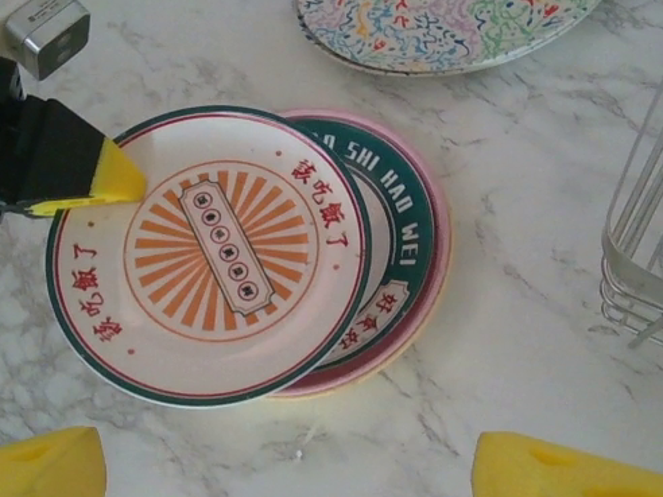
Distance from the fingertips to the dish rack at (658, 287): 168 mm.
